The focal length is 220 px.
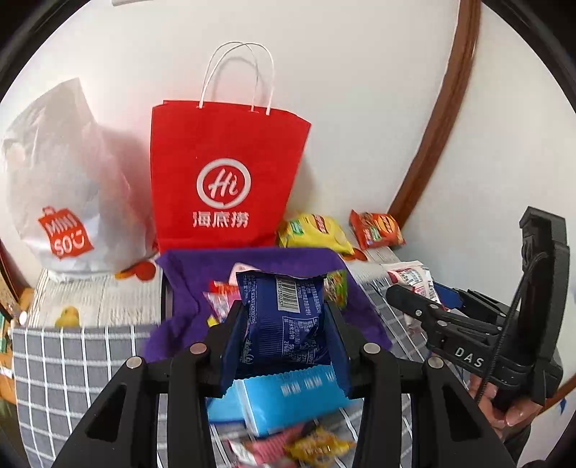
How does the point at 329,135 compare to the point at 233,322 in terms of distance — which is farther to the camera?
the point at 329,135

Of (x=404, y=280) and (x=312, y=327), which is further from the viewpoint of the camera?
(x=404, y=280)

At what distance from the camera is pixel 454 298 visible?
0.539ft

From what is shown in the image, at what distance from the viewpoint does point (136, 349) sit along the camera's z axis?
229 mm

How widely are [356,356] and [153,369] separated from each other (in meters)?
0.074

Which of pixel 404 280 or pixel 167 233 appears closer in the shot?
pixel 404 280

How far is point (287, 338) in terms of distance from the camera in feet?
0.323

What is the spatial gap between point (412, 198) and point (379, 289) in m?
0.374

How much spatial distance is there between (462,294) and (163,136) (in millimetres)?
391

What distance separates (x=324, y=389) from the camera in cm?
21.4

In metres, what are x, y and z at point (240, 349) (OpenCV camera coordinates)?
(-0.019, 0.044, 0.091)

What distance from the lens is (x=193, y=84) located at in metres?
0.270

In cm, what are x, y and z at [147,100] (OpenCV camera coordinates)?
(-22.8, -24.9, 25.4)

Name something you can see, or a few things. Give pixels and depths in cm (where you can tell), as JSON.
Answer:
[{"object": "bed", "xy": [72, 360]}, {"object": "light-blue tissue pack", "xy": [288, 400], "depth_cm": 19.7}, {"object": "blue snack packet", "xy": [283, 320], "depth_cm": 10.2}]

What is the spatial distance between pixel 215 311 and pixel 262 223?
0.181 m

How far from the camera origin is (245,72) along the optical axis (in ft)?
0.941

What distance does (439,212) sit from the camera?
0.551m

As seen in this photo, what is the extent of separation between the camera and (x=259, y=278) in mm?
118
